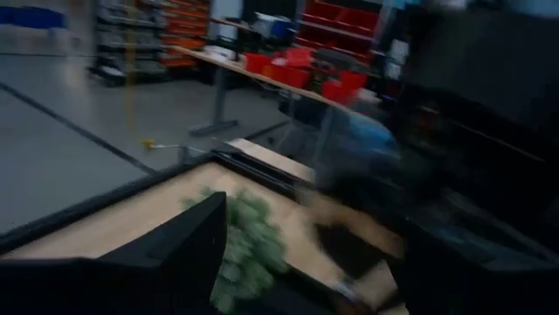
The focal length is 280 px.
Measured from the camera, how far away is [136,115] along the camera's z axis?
3.02 m

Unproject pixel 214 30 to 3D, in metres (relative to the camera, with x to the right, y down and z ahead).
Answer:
(-1.152, -2.232, 4.841)

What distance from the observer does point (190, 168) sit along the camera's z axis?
66.1 centimetres

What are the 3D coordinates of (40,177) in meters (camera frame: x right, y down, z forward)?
(-1.570, 0.111, 1.824)

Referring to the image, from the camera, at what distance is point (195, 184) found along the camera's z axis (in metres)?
0.61

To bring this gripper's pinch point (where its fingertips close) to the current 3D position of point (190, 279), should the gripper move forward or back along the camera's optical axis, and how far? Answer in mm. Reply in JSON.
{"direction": "back", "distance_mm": 39}

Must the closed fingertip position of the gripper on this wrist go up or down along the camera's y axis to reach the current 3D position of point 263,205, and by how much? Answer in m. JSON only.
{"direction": "down", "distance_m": 0.039}

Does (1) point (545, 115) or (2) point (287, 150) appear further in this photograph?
(2) point (287, 150)

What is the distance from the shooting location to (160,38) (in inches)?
163.09

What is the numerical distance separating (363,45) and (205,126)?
251.6cm

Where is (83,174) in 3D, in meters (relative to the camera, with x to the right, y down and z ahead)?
(-1.369, 0.099, 1.937)

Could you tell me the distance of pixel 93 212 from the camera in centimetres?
46.9

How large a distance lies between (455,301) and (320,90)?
2.12 metres

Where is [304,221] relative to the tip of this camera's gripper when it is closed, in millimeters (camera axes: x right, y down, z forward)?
(37, 107, 470)

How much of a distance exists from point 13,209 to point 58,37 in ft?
14.40

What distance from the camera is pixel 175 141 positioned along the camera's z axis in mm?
2680

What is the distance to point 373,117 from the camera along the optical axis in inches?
6.73

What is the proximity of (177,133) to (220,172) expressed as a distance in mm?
2364

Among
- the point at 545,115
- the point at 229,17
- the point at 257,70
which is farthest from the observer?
the point at 229,17

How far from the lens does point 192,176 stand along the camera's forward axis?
2.101 ft

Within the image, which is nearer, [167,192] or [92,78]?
[167,192]

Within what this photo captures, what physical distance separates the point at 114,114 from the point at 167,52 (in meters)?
1.83

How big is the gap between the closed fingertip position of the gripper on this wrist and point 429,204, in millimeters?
74

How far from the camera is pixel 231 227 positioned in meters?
0.33

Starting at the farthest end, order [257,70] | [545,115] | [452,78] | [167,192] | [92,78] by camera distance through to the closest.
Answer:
[92,78]
[257,70]
[167,192]
[452,78]
[545,115]

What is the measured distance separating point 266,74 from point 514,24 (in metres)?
2.26

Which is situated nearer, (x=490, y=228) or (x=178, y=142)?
(x=490, y=228)
